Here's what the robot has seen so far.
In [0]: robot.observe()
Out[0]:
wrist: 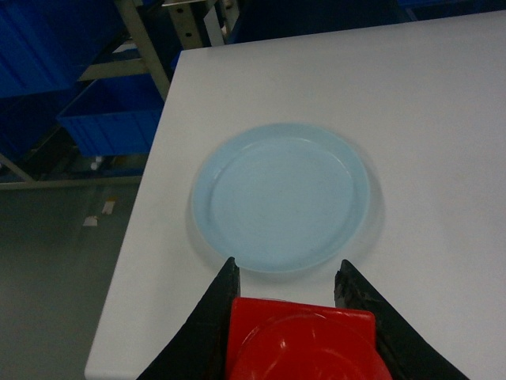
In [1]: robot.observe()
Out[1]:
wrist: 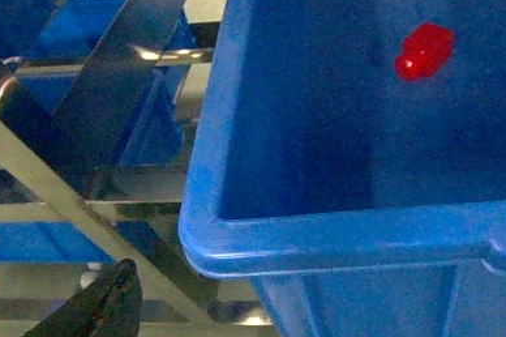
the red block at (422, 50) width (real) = 4.3cm
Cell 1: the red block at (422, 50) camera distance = 49.3cm
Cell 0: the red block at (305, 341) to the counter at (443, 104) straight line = 41.2cm
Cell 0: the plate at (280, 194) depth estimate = 33.9cm
